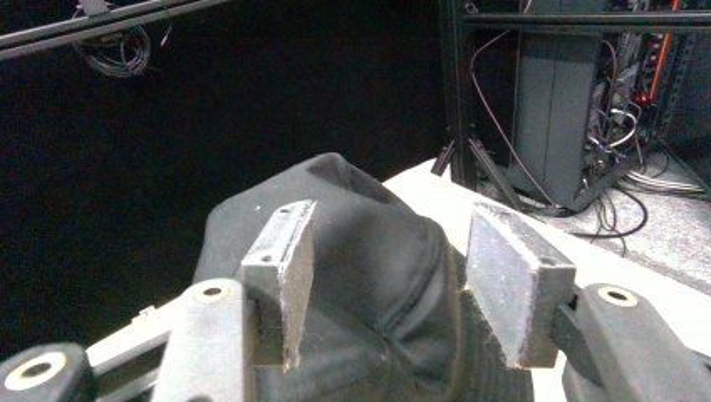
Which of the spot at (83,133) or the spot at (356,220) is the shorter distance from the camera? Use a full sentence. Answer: Checking the spot at (83,133) against the spot at (356,220), the one with less depth is the spot at (356,220).
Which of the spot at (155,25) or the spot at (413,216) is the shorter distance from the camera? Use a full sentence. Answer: Checking the spot at (155,25) against the spot at (413,216), the one with less depth is the spot at (413,216).
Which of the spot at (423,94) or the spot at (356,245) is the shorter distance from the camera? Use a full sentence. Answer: Checking the spot at (423,94) against the spot at (356,245), the one with less depth is the spot at (356,245).
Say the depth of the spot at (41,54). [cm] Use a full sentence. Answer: The distance from the camera to the spot at (41,54) is 78.0 cm.
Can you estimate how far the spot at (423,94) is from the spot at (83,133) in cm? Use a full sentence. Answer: The actual distance between the spot at (83,133) and the spot at (423,94) is close to 110.6 cm.
